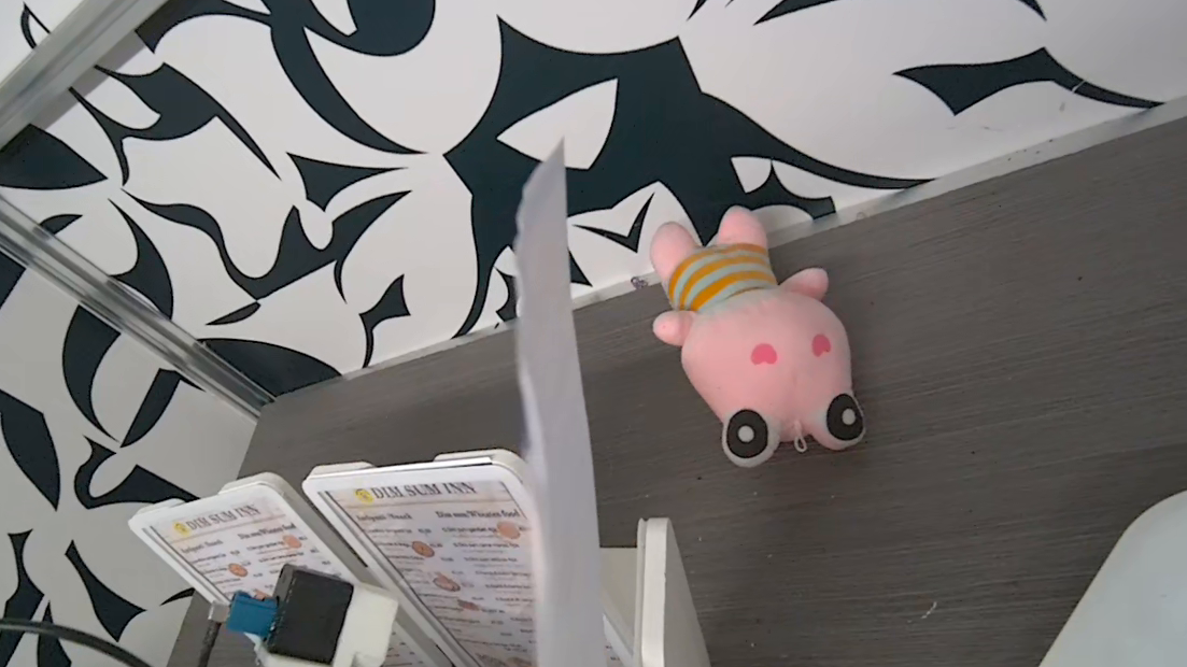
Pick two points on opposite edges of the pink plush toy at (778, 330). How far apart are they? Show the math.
Physical span ~ 10.3 cm
Endpoints: (683, 354), (835, 316)
Apparent span = sqrt((835 - 683)**2 + (354 - 316)**2) = 157 px
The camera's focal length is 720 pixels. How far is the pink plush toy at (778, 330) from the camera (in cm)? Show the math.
Depth = focal length * physical span / apparent span = 720 * 10.3 / 157 = 47.2 cm
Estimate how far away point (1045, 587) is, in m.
0.393
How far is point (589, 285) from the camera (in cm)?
74.6
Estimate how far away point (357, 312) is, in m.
0.835
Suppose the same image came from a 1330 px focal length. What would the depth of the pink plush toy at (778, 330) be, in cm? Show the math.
Depth = focal length * physical span / apparent span = 1330 * 10.3 / 157 = 87.3 cm
